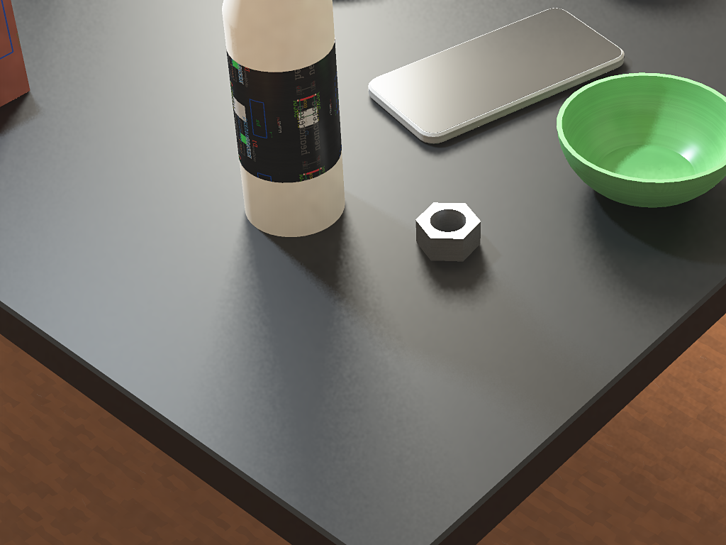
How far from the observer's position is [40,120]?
3.395 feet

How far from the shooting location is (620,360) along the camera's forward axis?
84.6cm

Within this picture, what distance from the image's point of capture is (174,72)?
1.071 meters

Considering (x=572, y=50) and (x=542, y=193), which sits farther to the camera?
(x=572, y=50)

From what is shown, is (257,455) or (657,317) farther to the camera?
(657,317)

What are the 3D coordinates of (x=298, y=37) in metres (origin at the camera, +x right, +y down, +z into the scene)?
(-0.034, -0.124, 0.848)

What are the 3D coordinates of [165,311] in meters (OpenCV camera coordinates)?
(-0.110, 0.022, 0.890)

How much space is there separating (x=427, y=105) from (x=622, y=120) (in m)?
0.123

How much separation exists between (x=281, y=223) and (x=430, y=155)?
0.116 m

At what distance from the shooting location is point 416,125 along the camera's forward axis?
3.279 ft

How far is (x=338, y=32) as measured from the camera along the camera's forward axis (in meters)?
1.099

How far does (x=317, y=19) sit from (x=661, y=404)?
1.187 m

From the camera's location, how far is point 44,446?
192.5 cm

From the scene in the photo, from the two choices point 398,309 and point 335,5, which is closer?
point 398,309

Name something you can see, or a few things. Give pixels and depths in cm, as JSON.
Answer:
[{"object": "phone", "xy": [494, 74], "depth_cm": 103.8}, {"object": "nut", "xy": [448, 231], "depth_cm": 93.2}]

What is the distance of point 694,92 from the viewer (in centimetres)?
96.8

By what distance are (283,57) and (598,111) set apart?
0.224 metres

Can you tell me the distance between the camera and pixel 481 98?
1018 millimetres
